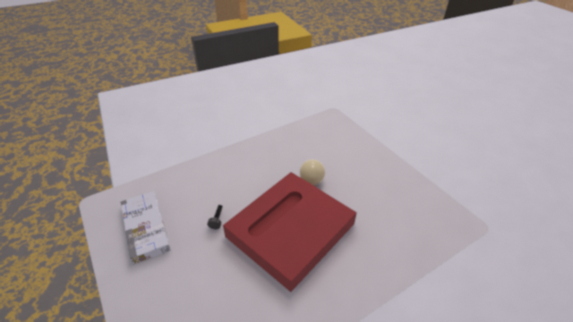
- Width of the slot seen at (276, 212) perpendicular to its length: 21 millimetres
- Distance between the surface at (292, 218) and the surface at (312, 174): 85 millimetres
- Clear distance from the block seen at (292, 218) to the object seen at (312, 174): 5 millimetres
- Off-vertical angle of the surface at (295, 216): 90°
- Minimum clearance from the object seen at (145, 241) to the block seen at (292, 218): 71 millimetres
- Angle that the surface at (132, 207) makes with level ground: 0°
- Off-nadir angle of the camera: 48°
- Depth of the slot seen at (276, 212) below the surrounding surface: 9 millimetres
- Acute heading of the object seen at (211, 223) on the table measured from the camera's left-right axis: 83°
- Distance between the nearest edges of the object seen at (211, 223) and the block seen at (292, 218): 12 millimetres
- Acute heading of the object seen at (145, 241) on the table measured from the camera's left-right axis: 64°
